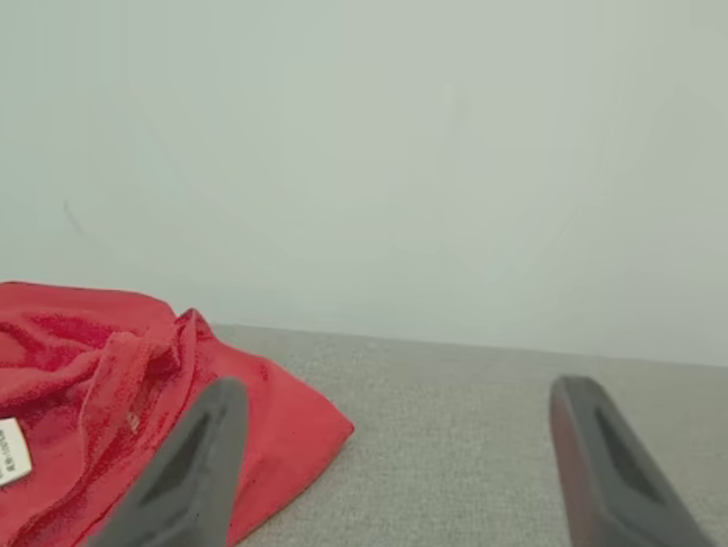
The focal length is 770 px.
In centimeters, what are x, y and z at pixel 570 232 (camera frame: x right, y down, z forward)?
(17.7, -3.4, 64.9)

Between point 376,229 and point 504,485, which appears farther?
point 376,229

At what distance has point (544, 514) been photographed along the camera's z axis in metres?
0.321

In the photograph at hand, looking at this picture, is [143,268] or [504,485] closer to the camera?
[504,485]

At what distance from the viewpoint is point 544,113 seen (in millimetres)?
625

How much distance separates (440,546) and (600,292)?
0.412 metres

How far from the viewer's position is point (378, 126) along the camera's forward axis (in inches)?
25.13

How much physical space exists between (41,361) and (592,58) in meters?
0.462

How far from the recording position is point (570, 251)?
2.141 feet

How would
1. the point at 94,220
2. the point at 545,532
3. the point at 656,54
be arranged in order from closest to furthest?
the point at 545,532, the point at 656,54, the point at 94,220

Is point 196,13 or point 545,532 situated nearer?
point 545,532

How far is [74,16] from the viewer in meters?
0.636

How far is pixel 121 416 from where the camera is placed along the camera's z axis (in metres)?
0.320

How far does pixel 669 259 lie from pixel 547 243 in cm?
10.6

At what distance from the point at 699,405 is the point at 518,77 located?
0.305 meters

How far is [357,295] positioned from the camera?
0.679 metres

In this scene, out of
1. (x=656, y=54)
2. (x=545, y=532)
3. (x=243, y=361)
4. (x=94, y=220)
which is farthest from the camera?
(x=94, y=220)

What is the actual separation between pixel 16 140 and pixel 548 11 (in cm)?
44.7

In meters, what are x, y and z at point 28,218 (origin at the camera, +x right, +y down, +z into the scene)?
(-0.291, -0.047, 0.686)

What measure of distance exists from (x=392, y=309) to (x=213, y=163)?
196mm

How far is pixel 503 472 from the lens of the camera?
35.1 cm

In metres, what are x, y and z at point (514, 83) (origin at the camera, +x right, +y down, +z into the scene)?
(0.121, -0.148, 0.621)

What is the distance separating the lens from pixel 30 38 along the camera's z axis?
644mm
